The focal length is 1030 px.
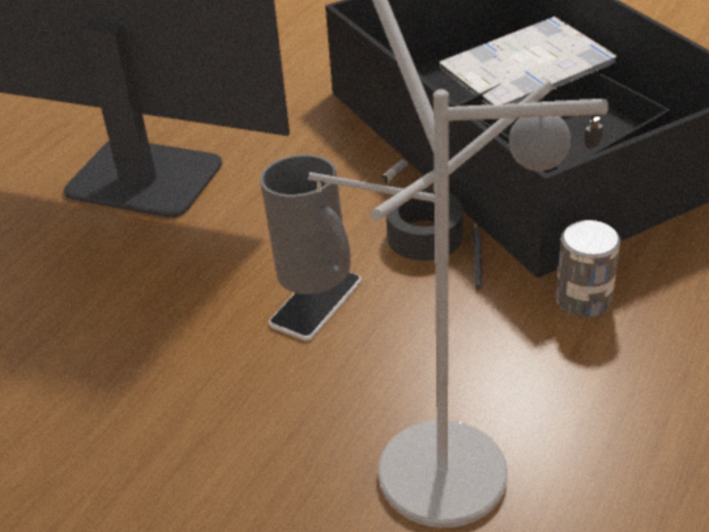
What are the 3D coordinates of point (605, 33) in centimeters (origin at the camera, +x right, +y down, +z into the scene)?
(42.0, -39.0, 173.6)

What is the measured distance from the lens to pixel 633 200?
4.752ft

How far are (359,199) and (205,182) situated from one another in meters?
0.250

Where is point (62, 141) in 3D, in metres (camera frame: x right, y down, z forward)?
(-0.503, -0.214, 1.775)

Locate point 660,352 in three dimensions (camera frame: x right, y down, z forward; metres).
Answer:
(0.388, 0.109, 1.317)

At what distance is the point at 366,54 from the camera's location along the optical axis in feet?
5.457

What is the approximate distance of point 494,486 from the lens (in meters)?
1.155

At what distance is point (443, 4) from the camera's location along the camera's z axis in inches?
72.84

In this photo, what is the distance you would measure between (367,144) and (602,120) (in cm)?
38.3

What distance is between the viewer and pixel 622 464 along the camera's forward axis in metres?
1.186

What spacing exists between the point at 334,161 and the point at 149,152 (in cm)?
29.7

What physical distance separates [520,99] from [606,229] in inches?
14.88

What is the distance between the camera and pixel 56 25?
1.529 m

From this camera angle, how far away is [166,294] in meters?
1.456

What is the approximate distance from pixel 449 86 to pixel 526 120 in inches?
35.34

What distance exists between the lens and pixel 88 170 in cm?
168.6

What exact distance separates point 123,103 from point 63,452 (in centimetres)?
55.6

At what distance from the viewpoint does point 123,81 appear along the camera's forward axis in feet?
4.982
